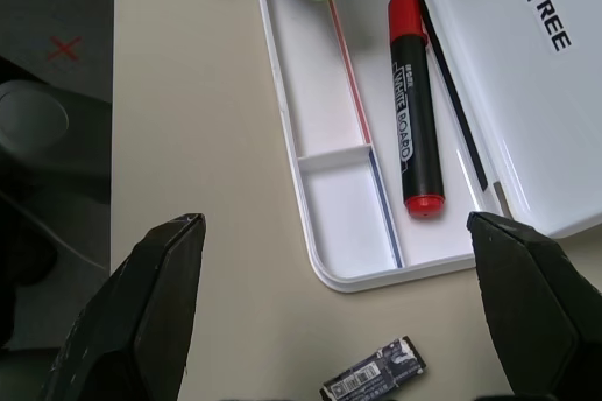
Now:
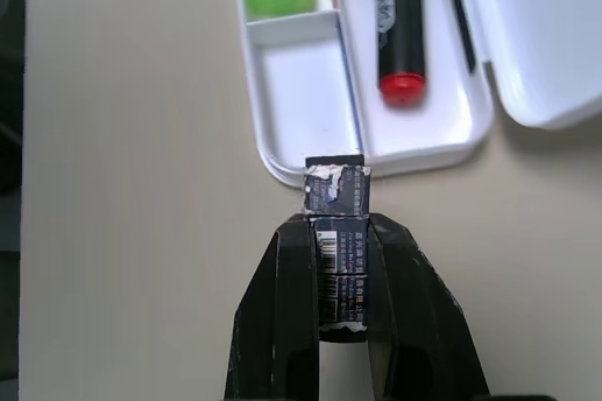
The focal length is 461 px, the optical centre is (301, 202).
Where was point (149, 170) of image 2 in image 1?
[216, 281]
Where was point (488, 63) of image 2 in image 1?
[497, 183]
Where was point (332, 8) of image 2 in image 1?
[365, 143]
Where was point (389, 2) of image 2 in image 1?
[408, 137]
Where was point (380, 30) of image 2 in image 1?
[402, 159]
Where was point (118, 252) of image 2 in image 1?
[191, 354]
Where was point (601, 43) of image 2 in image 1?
[587, 173]
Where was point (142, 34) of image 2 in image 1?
[206, 166]
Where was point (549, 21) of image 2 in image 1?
[543, 152]
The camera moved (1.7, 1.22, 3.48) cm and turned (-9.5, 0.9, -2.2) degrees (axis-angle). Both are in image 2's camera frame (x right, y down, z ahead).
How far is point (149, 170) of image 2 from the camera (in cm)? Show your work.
In image 1: (216, 281)
Lens distortion: small
Corrected for the turn = (216, 281) rotated by (9.5, -0.9, 2.2) degrees = (208, 201)
Shift in x = 208 - 149 = 59 px
Pixels from centre = 208 - 301 = -93 px
Depth = (focal length × move right - pixels from centre × move ahead) / shift = (461 × 1.7 - (-93) × 3.48) / 59 = (783.7 - (-323.64)) / 59 = 1107.34 / 59 = 18.8 cm
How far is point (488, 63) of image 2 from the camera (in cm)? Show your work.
In image 1: (497, 183)
Lens distortion: small
Corrected for the turn = (497, 183) rotated by (9.5, -0.9, 2.2) degrees = (494, 113)
Shift in y = 113 - 63 = 50 px
Pixels from centre = 113 - 202 = -89 px
Depth = (focal length × move down - pixels from centre × move ahead) / shift = (461 × 1.22 - (-89) × 3.48) / 50 = (562.42 - (-309.72)) / 50 = 872.14 / 50 = 17.4 cm
